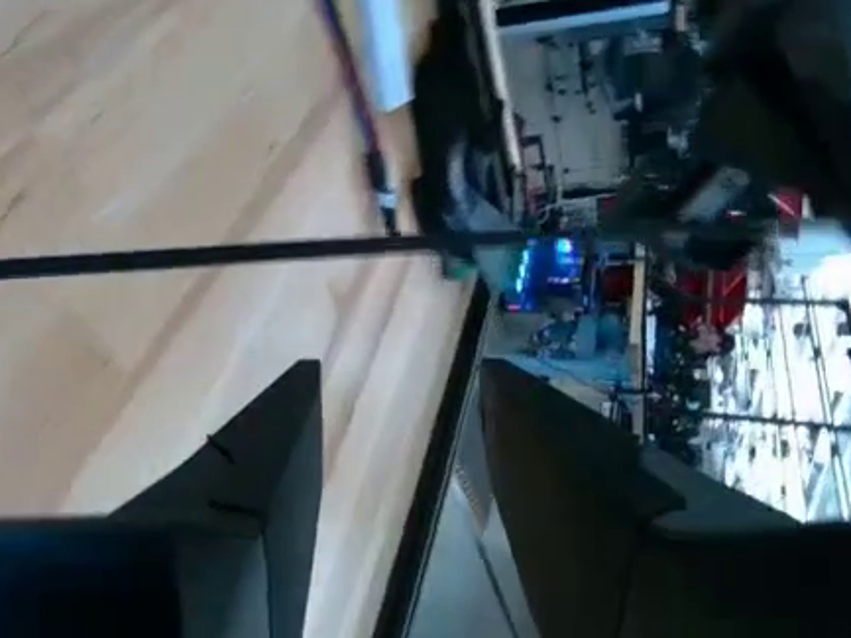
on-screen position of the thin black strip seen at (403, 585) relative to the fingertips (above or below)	below
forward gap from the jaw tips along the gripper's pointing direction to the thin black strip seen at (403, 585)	10.9in
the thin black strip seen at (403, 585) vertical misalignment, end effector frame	down by 13.0in
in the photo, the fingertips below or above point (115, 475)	above
